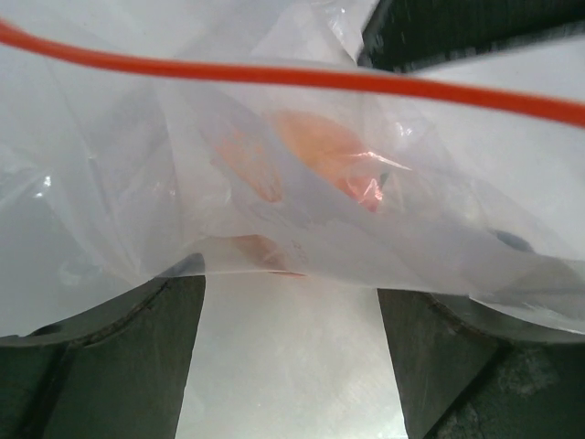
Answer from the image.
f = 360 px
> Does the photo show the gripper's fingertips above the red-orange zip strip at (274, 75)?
No.
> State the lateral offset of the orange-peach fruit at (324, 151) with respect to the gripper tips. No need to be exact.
Close to 2 cm to the right.
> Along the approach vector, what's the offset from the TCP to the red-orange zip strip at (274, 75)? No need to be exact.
12 cm from the fingertips.
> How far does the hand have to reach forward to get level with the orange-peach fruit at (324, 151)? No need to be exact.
Approximately 9 cm.
